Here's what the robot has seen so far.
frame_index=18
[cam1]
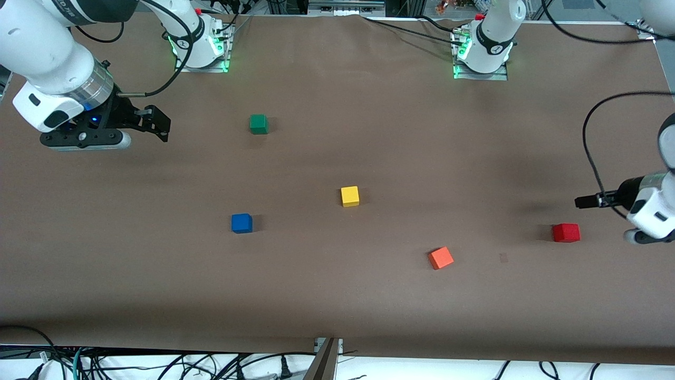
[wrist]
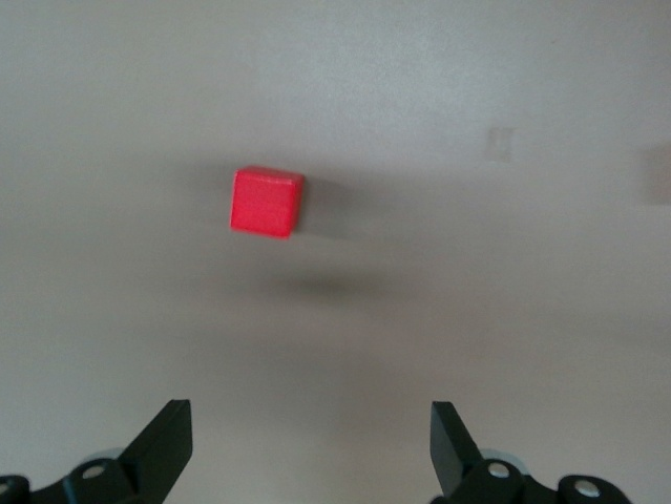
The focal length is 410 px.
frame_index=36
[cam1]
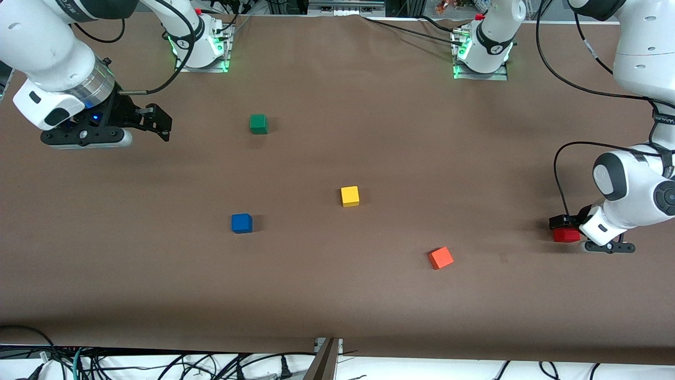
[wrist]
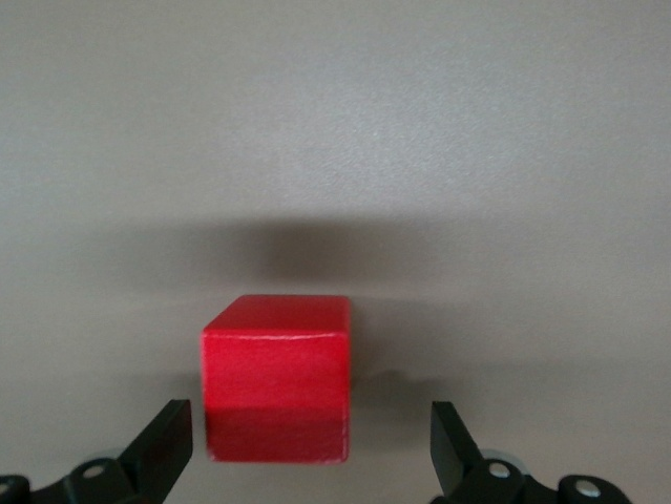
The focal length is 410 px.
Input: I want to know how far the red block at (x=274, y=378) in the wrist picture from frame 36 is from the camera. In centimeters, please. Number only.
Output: 13.2
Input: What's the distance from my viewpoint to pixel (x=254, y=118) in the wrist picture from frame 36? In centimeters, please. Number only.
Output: 17.0
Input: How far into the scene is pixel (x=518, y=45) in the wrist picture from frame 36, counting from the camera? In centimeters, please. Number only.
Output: 16.3
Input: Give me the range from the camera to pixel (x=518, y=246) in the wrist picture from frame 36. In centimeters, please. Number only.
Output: 17.5
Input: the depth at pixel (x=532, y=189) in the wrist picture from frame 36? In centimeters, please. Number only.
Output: 17.2
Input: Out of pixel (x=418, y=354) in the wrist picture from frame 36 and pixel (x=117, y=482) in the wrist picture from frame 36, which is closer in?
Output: pixel (x=117, y=482) in the wrist picture from frame 36
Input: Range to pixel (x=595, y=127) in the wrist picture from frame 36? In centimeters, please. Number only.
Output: 16.7
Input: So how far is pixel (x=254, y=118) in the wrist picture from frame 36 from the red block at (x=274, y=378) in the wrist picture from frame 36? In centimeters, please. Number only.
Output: 10.5
